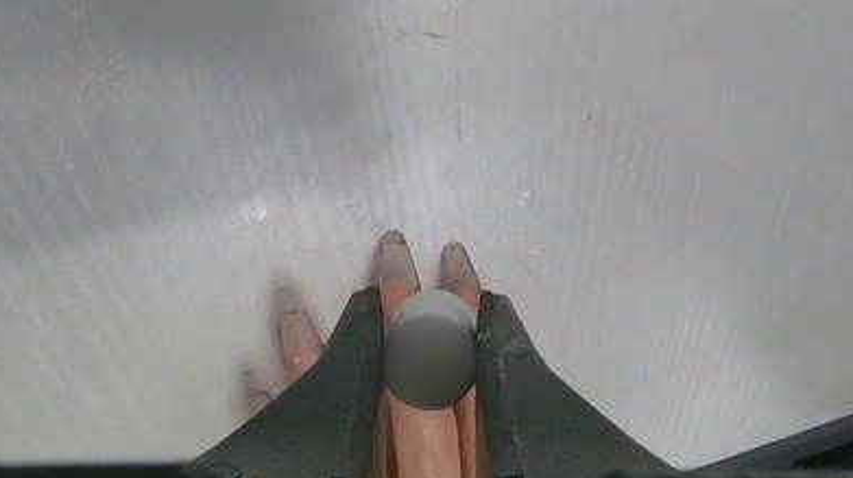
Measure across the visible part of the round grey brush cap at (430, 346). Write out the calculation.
Real size ≈ 1.8 cm
Opposite edges: (430, 291), (430, 411)
Size in pixels = 411 - 291 = 120 px
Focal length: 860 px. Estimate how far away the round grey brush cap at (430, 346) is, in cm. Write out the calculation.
Depth = focal length * real size / size in pixels = 860 * 1.8 / 120 = 12.9 cm
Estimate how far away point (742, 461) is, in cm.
35.3
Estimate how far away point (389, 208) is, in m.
0.202
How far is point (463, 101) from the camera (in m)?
0.189
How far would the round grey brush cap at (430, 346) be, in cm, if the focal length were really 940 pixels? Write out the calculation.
Depth = focal length * real size / size in pixels = 940 * 1.8 / 120 = 14.1 cm
